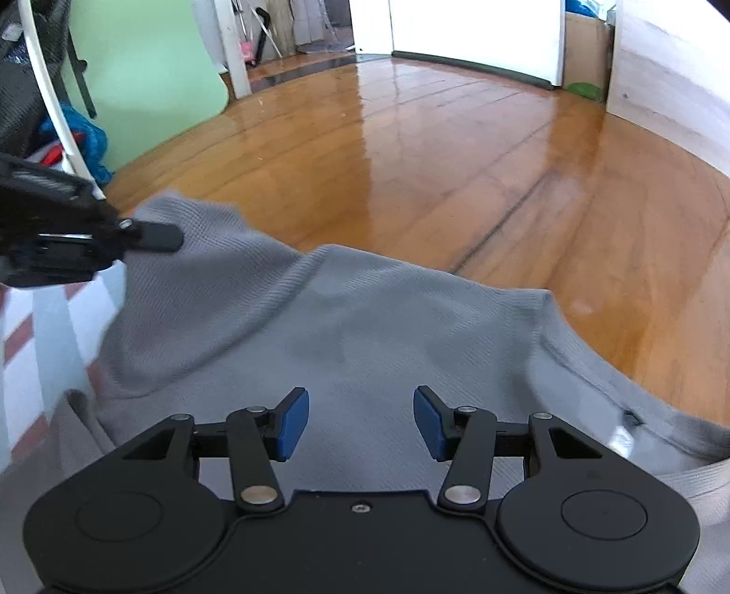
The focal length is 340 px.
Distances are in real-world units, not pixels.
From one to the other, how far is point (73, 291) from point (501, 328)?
48.6 centimetres

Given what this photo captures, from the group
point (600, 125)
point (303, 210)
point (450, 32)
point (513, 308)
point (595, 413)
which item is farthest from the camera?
point (450, 32)

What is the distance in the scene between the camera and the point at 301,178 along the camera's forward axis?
44.5 centimetres

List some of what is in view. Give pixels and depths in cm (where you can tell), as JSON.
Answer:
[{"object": "floor", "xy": [457, 158], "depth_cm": 45.8}, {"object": "wall", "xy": [148, 65], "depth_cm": 54.7}, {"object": "cloth", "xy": [37, 339]}, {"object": "garment", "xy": [346, 329], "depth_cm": 24.7}]

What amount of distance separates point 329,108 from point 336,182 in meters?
0.383

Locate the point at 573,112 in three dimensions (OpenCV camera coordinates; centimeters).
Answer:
(53.9, -48.5, 68.1)

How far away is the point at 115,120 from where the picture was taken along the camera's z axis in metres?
0.555

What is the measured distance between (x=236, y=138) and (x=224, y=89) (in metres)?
0.260

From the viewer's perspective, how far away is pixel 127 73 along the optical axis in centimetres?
51.8

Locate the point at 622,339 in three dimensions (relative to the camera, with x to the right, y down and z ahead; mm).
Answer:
(216, 31, 230)

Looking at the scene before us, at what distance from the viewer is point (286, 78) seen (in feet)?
3.569

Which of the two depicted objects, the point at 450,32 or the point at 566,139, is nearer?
the point at 566,139

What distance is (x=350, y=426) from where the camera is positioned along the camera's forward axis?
0.198m

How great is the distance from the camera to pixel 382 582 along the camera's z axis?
0.037 metres

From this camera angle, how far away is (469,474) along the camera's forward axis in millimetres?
62

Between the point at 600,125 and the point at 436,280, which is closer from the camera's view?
the point at 436,280

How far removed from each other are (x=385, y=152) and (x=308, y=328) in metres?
0.340

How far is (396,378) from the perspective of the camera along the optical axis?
0.221 meters
